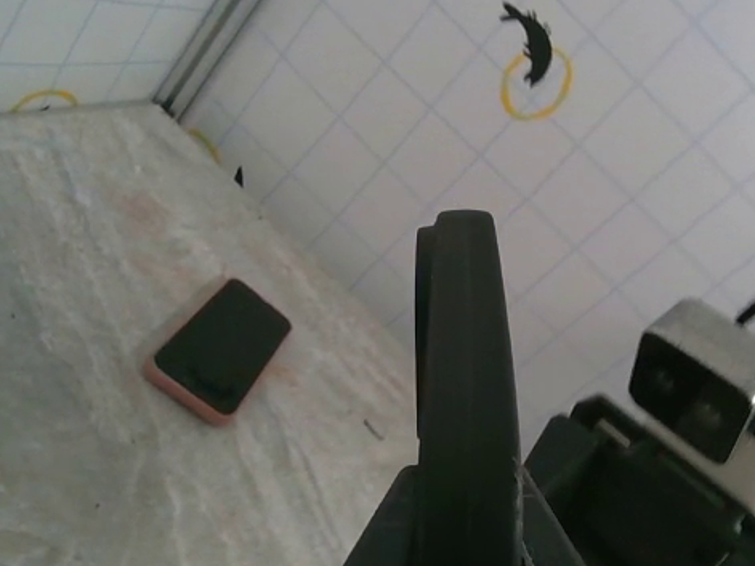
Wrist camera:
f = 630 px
narrower than 2.1 in, the phone seen at (215, 358)? Write 1 for yes and 0 for no. Answer: 0
Estimate the distance from the camera to the phone seen at (215, 358). Answer in a sentence. Answer: I'd say 18.8 in.
